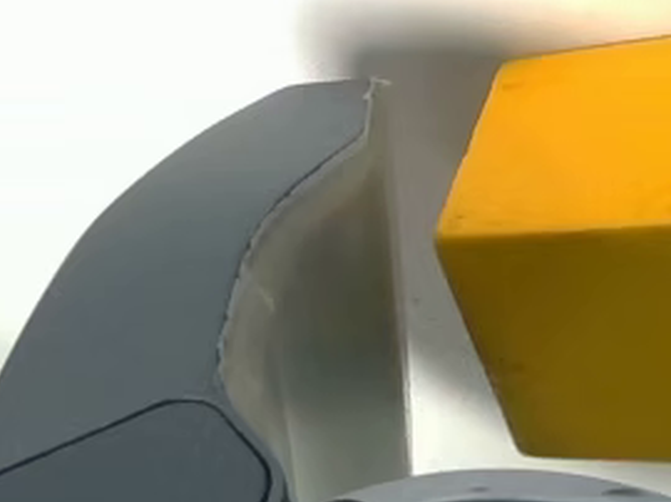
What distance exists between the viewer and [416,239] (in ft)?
0.558

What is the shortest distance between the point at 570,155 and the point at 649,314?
21 millimetres

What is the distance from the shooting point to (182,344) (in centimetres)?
8.2

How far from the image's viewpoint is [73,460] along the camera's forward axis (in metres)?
0.075

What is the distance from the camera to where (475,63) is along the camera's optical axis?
0.141m

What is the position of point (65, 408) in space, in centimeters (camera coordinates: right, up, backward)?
(-2.1, -1.2, -7.9)

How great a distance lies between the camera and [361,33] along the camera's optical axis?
0.144 m

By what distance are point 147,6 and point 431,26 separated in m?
0.047

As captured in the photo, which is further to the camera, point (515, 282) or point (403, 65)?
point (403, 65)

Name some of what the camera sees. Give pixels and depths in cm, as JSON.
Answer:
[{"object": "yellow cube", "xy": [659, 239], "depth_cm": 10.1}]

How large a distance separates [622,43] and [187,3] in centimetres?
6.7

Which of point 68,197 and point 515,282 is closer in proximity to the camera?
point 515,282

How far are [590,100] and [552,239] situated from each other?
2.6cm

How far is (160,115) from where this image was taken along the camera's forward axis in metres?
0.170

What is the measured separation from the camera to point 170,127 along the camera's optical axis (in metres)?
0.171

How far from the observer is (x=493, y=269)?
0.111 metres

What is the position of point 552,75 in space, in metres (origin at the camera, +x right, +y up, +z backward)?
(0.030, 0.024, -0.130)

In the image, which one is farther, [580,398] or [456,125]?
[456,125]
